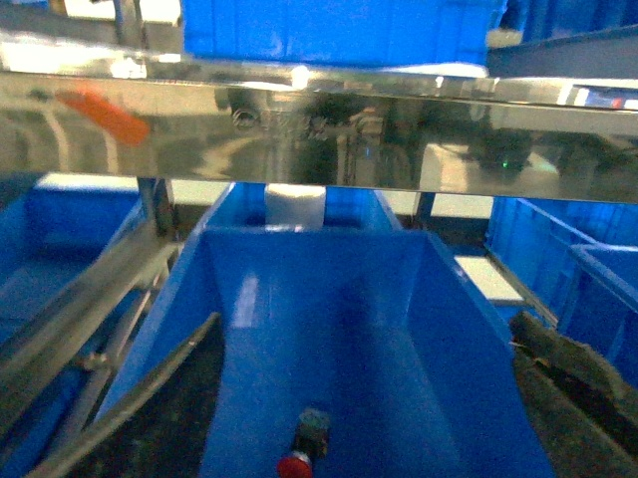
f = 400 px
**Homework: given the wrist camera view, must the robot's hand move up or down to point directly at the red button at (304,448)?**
down

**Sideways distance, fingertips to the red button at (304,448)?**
left: 0.033m

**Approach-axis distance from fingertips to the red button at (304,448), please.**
0.182m

